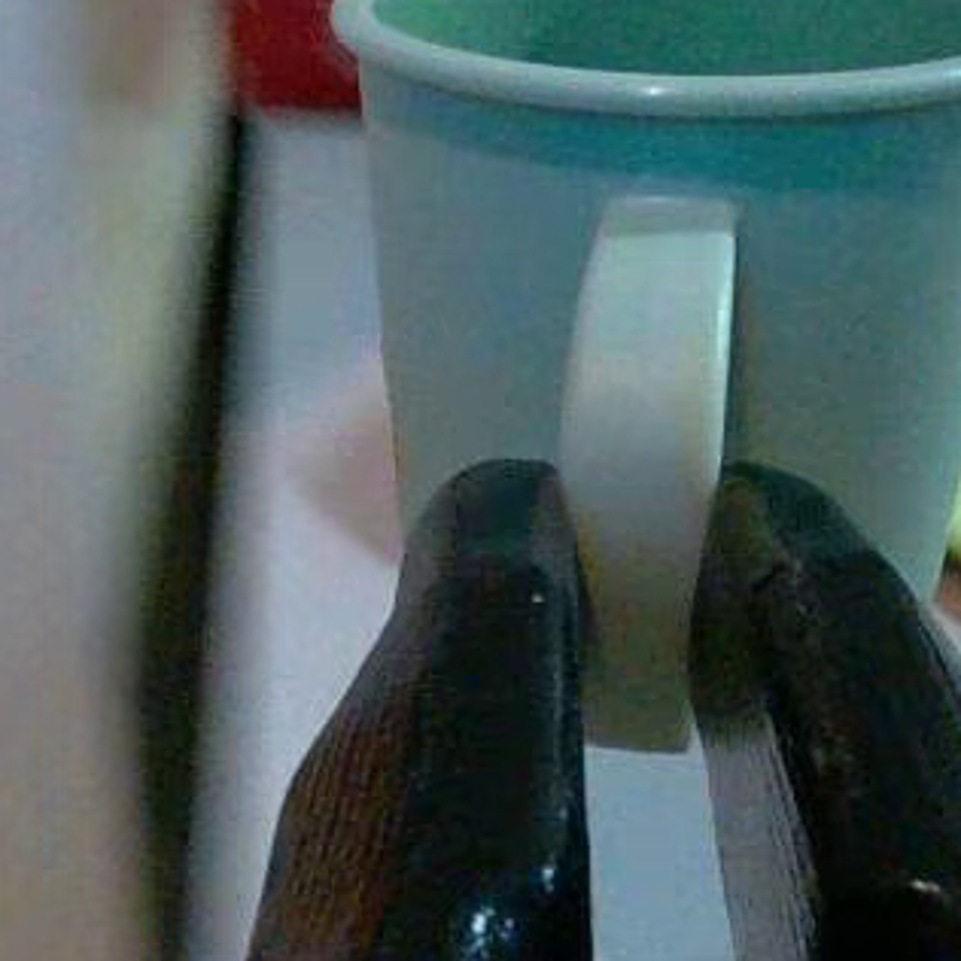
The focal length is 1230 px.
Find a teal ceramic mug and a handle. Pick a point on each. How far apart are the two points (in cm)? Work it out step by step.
Teal ceramic mug: pixel (700, 180), depth: about 11.0 cm
Handle: pixel (640, 445), depth: about 9.1 cm
Gap in the image plane: about 2.4 cm
Depth gap = 11.0 - 9.1 = 1.9 cm
Total distance = sqrt(gap in the image plane^2 + depth gap^2) = sqrt(2.4^2 + 1.9^2) = 3.1 cm
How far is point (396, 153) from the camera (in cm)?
13.0
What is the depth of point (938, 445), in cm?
13.8
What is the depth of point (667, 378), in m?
0.092
